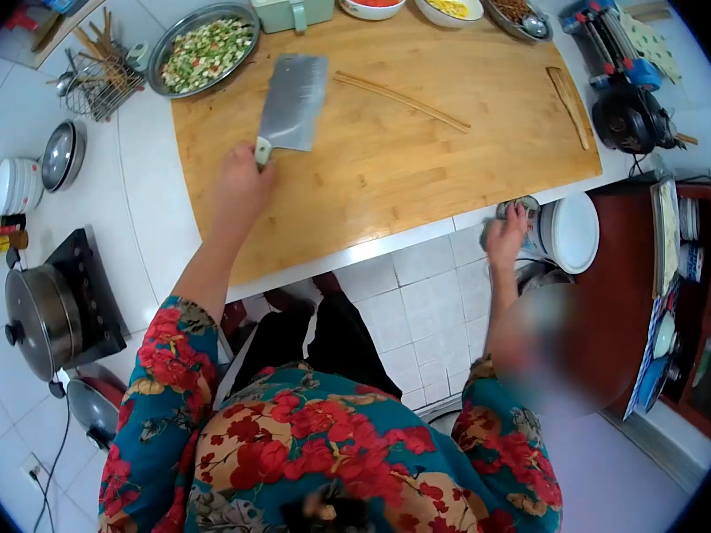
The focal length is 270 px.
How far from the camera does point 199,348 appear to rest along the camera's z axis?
0.796 feet

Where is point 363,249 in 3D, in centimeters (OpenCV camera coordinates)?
(1.4, -2.8, 45.1)

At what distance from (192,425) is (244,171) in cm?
32.0

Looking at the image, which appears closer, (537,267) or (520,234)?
(520,234)

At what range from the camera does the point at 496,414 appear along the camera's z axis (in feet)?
0.838

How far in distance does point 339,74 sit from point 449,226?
333 mm

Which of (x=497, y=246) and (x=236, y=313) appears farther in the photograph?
(x=236, y=313)

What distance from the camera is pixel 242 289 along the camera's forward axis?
42.4 centimetres

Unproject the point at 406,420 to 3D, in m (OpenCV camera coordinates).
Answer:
(0.047, 0.138, 0.214)

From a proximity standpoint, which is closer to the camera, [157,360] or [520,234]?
[157,360]

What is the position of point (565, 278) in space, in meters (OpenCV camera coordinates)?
(0.974, 0.054, 0.991)

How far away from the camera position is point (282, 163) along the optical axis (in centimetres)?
39.7

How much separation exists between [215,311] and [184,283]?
0.049 meters

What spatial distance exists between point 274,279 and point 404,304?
0.930 meters

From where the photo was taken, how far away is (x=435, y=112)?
0.411 meters

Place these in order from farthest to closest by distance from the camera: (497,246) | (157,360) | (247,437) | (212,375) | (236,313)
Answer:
1. (236,313)
2. (497,246)
3. (212,375)
4. (157,360)
5. (247,437)

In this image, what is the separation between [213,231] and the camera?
1.037 ft

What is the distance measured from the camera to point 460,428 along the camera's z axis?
0.906ft

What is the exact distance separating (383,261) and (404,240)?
29.87 inches

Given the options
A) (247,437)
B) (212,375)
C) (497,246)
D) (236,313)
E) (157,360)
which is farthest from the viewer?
(236,313)

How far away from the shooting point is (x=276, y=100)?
37.6 cm

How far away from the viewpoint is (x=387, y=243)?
45.8 cm

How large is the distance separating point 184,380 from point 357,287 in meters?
1.035
